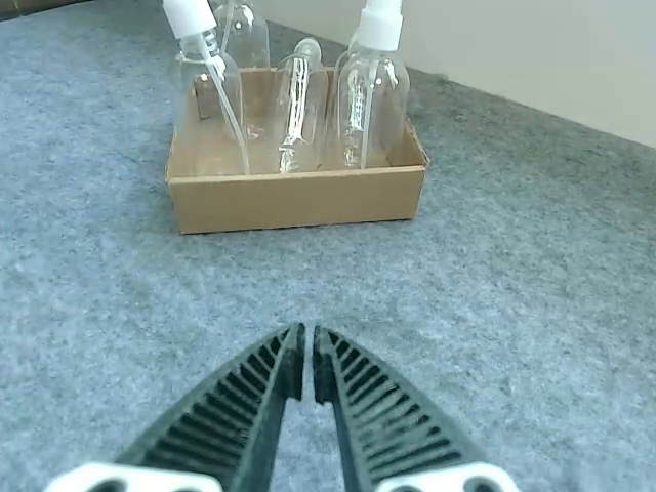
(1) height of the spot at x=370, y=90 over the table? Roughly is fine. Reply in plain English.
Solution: It's 8 centimeters up.
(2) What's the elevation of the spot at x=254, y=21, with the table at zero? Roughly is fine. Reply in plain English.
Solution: Its height is 9 centimeters.
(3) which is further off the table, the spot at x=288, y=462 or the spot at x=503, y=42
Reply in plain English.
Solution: The spot at x=503, y=42 is higher.
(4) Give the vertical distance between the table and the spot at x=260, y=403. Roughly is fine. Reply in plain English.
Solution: Its height is 11 centimeters.
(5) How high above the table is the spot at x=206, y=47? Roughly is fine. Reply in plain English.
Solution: It's 10 centimeters up.
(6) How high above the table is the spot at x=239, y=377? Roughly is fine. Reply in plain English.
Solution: It's 11 centimeters up.
